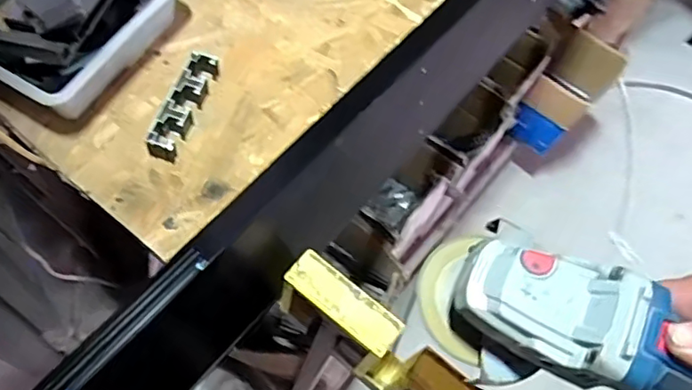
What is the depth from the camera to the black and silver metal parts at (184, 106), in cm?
64.0
